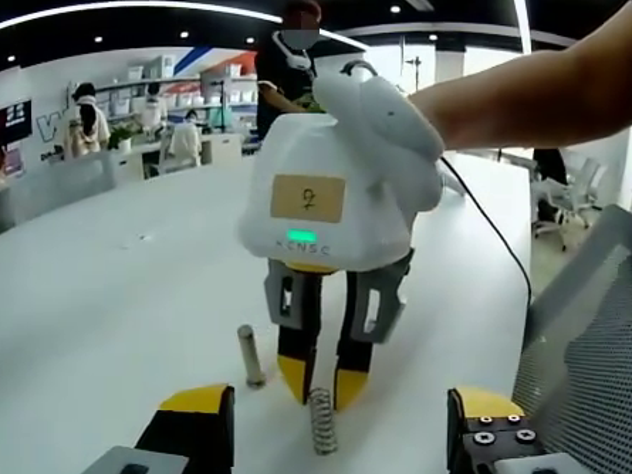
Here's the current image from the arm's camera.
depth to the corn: Not visible
